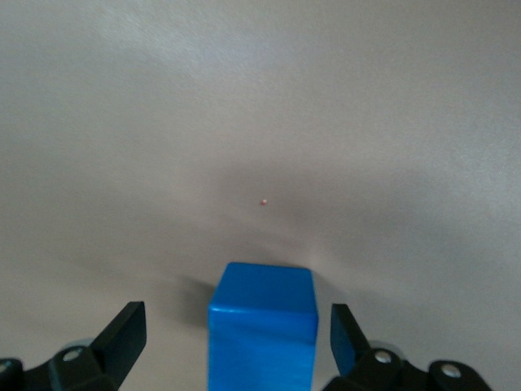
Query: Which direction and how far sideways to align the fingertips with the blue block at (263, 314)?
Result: right by 1.1 cm
